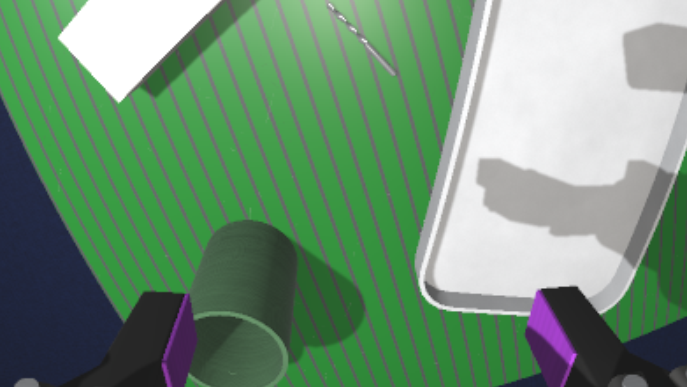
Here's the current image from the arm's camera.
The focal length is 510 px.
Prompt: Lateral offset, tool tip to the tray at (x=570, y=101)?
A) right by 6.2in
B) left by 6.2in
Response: A) right by 6.2in

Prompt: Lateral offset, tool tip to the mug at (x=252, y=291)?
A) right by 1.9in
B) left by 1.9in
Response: B) left by 1.9in

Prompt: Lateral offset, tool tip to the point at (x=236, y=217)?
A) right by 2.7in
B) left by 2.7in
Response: B) left by 2.7in

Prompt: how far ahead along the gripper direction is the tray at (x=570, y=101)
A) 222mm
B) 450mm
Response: A) 222mm

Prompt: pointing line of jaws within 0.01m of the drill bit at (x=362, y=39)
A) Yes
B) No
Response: B) No

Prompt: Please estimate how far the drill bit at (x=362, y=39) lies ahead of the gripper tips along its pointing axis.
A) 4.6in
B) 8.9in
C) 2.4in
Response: B) 8.9in

